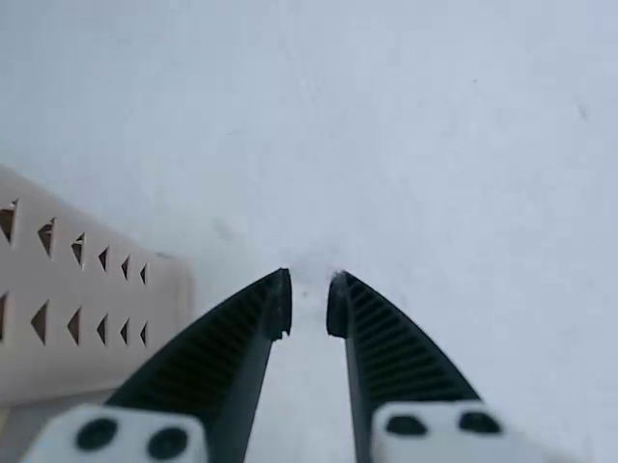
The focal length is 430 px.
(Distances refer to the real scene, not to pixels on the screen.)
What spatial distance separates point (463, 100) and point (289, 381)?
185 mm

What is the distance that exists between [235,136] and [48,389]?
0.170 metres

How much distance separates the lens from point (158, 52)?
0.910ft

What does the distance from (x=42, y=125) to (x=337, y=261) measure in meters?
0.205

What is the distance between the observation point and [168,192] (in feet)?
0.848

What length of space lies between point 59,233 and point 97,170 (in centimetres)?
14.2

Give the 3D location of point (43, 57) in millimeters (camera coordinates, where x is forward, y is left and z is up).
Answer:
(285, 180, 115)

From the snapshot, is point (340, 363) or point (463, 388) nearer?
point (463, 388)

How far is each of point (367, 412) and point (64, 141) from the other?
26.8cm

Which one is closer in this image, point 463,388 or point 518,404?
point 463,388

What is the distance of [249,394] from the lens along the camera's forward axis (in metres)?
0.102

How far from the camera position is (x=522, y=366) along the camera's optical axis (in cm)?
22.1

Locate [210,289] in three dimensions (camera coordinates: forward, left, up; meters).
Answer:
(0.244, 0.060, -0.033)

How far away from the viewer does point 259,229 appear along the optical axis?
249mm

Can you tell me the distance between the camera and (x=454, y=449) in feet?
0.236

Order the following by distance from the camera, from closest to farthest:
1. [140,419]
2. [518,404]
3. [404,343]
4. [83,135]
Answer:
1. [140,419]
2. [404,343]
3. [518,404]
4. [83,135]

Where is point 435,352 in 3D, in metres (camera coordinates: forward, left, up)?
(0.099, -0.027, -0.027)

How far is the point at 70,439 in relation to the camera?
6.9cm

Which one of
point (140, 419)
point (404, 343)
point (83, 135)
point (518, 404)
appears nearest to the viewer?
point (140, 419)

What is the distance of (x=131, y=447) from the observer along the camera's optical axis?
0.069m

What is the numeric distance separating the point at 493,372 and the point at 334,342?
0.269 feet

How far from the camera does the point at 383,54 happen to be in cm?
26.2

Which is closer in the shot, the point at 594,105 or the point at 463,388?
the point at 463,388
